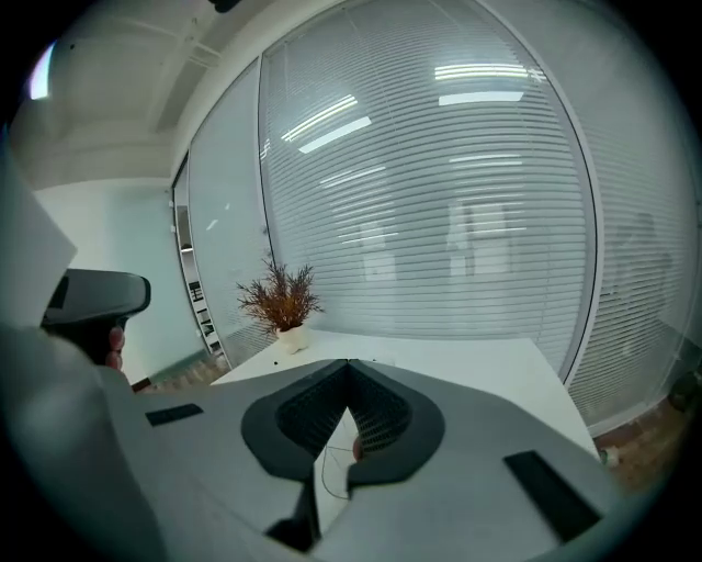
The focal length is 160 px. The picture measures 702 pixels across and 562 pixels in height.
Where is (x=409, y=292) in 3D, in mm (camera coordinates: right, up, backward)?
(166, -39, -456)

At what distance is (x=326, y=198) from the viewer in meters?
0.499

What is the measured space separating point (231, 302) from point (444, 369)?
45.59 inches

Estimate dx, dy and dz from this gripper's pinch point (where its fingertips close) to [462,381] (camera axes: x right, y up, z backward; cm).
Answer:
(23.0, -15.4, -15.8)

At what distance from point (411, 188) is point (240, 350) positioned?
1.449 metres

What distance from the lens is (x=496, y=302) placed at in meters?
0.354

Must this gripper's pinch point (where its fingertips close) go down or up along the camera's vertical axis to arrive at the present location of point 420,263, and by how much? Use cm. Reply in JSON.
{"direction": "up", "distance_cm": 9.3}

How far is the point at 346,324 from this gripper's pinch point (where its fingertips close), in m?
0.479

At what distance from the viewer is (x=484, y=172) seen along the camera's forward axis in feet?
0.981

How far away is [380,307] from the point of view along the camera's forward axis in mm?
506

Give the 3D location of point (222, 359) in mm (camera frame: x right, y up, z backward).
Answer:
(-1667, -1041, -1687)

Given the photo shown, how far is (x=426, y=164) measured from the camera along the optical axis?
0.356 m

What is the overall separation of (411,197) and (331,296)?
1.324 feet

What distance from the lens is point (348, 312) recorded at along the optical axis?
0.560 meters

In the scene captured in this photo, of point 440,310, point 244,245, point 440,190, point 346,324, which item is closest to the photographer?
point 440,190

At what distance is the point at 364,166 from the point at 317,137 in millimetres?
221

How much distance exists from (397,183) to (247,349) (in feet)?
4.238

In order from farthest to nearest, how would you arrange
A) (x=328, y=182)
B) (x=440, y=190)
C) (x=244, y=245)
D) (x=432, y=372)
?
(x=244, y=245)
(x=328, y=182)
(x=440, y=190)
(x=432, y=372)

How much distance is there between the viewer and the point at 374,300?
508 millimetres

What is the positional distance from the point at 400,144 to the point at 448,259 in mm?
337

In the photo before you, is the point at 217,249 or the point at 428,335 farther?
the point at 217,249

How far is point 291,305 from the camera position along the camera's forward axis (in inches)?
17.74

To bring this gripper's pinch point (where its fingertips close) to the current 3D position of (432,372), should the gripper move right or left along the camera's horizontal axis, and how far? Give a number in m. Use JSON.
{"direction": "right", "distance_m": 0.184}

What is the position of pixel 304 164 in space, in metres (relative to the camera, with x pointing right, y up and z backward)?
(-0.165, 0.404, -0.502)

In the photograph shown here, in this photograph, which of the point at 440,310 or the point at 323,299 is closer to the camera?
the point at 440,310

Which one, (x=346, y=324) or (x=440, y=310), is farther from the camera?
(x=346, y=324)

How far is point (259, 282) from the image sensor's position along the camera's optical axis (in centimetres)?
73.0
